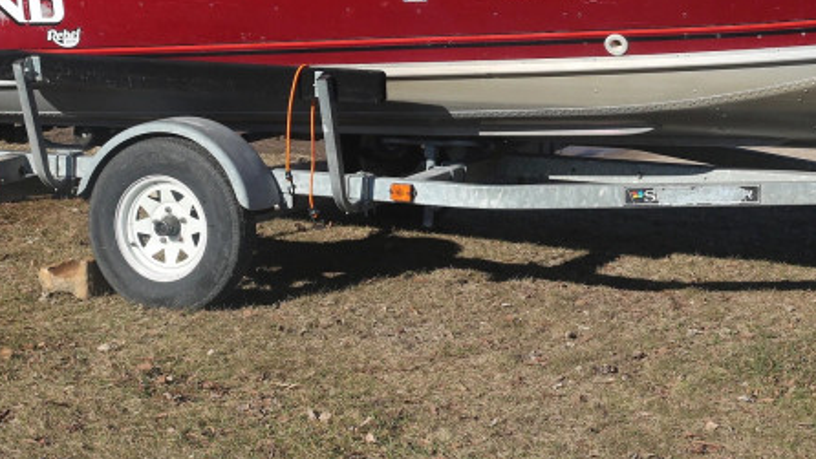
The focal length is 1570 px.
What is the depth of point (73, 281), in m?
6.387
